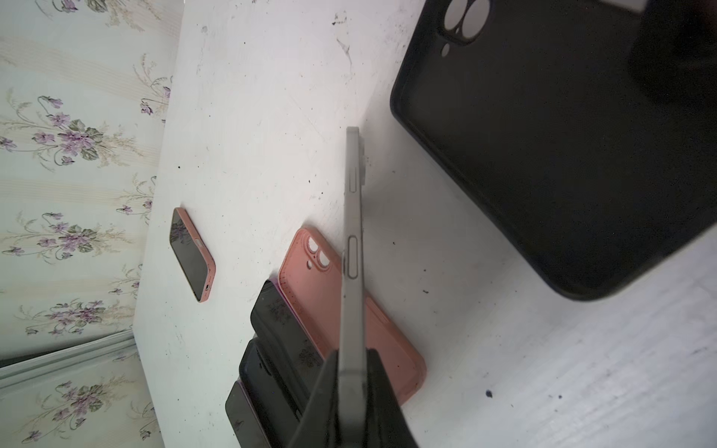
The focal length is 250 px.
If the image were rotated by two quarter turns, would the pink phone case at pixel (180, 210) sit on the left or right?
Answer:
right
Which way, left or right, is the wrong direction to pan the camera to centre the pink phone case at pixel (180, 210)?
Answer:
right
